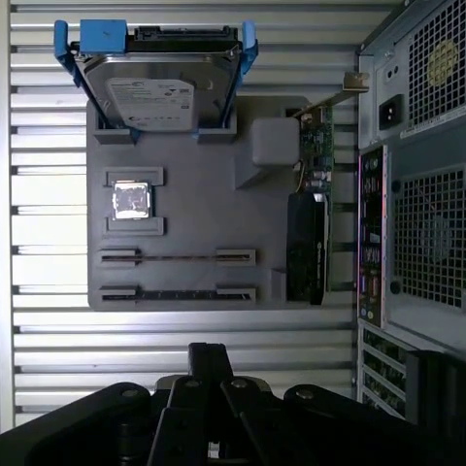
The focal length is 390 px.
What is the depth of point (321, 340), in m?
0.380
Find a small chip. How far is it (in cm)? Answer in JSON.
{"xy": [131, 194], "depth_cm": 35.9}
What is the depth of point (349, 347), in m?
0.381
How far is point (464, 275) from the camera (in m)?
0.235
